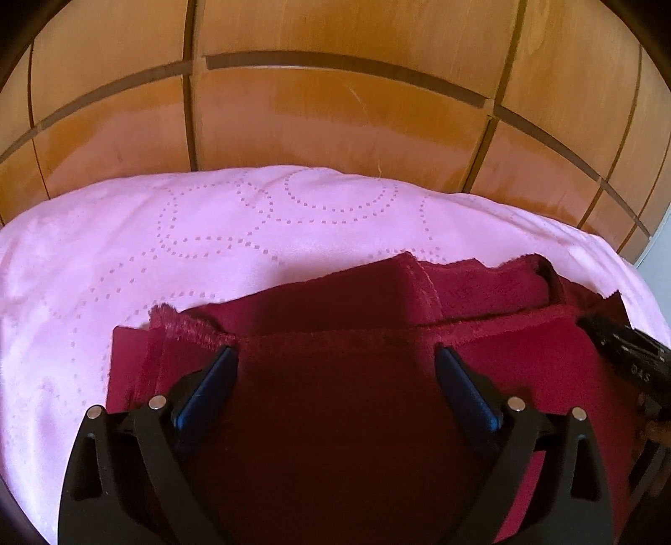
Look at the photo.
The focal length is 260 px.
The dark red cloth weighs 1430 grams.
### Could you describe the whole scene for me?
A dark red piece of cloth with rough-looking edges lies bunched up on a glossy pale pink fabric decorated with dotted swirls. Behind it is a brown, wood-like surface divided into panels by dark lines. Black gripper fingers reach in from the bottom of the view, and another dark device is partly visible at the right edge.

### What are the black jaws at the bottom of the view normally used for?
Gripping and picking things up

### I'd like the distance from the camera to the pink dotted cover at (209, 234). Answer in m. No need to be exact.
0.18

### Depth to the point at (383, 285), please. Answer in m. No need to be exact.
0.15

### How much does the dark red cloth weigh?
1430 grams

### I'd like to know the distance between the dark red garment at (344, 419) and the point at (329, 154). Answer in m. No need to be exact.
0.28

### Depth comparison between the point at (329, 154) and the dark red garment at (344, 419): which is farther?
point at (329, 154)

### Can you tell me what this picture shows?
Black gripper jaws are positioned at a piece of dark red fabric lying on a shiny pink cloth with a dotted pattern, in front of a curved panelled wooden surface.

